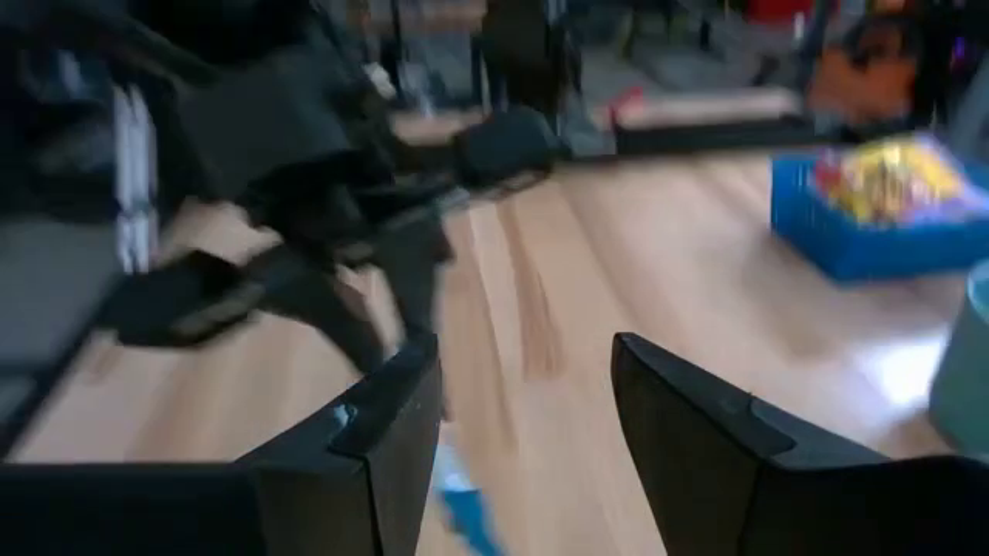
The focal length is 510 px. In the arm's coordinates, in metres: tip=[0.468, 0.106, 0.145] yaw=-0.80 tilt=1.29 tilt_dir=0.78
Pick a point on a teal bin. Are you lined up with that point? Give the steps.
Teal bin: at (960, 391)
Where the gripper would land if lowered vertically: below the image
Offset right in the image: about 0.219 m
Offset up in the image: about 0.089 m
Image right, in the arm's axes = (cos(yaw), sin(yaw)) = (cos(-0.80), sin(-0.80)) = (0.697, -0.717)
Image up, in the arm's axes = (-sin(yaw), cos(yaw)) = (0.717, 0.697)
Move = offset right * image right + offset up * image up = 0.219 * (0.697, -0.717) + 0.089 * (0.717, 0.697) = (0.216, -0.095) m
Goal = tip + move = (0.468, 0.106) + (0.216, -0.095) = (0.684, 0.011) m
Distance to move = sqrt(0.216^2 + (-0.095)^2) = 0.236 m
Lined up (within 0.02 m)? 0.236 >= 0.02, so no
